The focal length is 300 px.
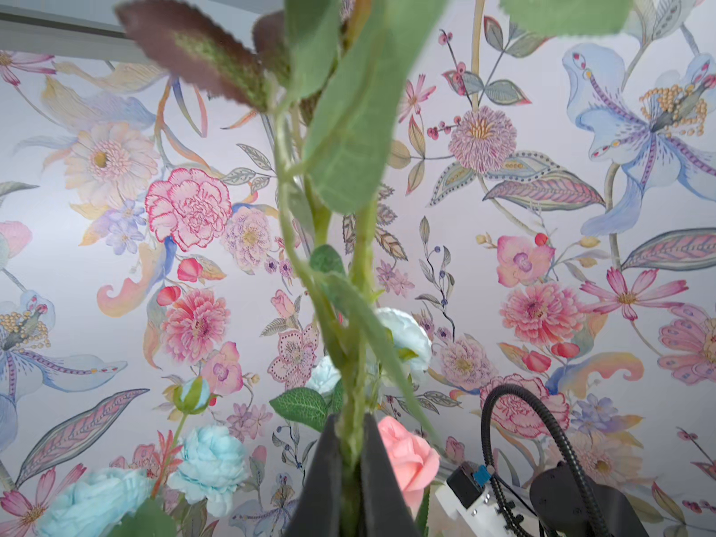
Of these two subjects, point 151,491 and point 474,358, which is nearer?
point 151,491

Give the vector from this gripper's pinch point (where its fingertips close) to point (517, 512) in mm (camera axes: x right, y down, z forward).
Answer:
(173, 196, 235)

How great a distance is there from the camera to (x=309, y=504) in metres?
0.063

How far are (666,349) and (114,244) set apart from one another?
847 mm

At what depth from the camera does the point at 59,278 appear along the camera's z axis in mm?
436

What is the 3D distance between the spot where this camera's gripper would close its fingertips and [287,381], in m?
0.665

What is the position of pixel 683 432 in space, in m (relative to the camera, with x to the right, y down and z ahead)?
(0.472, 0.223, 0.451)

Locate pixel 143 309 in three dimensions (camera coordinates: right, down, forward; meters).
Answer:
(-0.369, 0.065, 0.511)

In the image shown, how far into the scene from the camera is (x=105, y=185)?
486 mm

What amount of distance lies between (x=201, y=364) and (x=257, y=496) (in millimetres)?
292

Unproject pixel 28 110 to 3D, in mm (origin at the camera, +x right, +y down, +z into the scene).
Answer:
(-483, -217, 425)

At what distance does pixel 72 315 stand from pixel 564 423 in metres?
0.828

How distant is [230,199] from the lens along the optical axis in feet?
2.114

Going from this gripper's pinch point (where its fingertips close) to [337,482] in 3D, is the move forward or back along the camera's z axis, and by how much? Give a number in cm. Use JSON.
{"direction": "back", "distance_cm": 2.8}

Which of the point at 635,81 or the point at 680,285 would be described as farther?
the point at 680,285

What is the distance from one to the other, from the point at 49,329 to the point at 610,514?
0.672 meters

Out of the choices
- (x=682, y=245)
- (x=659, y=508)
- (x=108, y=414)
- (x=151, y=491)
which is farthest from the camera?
(x=659, y=508)

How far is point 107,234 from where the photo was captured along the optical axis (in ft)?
1.582

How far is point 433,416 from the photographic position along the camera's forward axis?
73.9cm

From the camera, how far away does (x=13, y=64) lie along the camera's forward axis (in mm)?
417

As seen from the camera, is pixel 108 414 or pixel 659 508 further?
pixel 659 508

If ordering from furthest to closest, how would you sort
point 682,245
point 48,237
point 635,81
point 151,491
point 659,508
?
1. point 659,508
2. point 48,237
3. point 682,245
4. point 635,81
5. point 151,491

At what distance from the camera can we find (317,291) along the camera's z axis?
0.290 ft

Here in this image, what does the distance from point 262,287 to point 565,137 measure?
1.999 feet

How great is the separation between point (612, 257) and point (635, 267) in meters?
0.028

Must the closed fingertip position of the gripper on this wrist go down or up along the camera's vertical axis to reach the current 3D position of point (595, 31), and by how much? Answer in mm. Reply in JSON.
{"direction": "up", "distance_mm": 88}

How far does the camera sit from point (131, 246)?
505 mm
